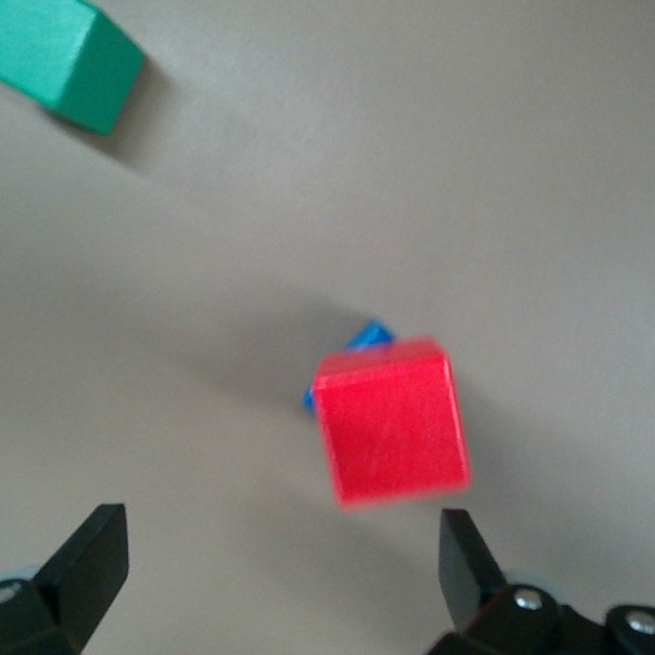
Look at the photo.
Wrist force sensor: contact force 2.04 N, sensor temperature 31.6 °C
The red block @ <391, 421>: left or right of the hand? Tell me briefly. Right, judging by the image.
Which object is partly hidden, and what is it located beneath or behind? A blue object is partly hidden beneath or behind the red block.
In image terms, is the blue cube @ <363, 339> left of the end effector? nope
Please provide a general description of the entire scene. A red block is near the centre of the view, with a mostly hidden blue object behind it, and a green block is partly visible in the upper left corner. The background is a plain grey surface with soft shadows. Two black gripper fingers extend into view from the lower edge.
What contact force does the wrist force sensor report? The wrist force sensor reports a contact force of 2.04 N.
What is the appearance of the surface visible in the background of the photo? A plain, smooth grey surface.
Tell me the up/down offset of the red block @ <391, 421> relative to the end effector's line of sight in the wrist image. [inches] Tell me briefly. Go 1.0 inches up.
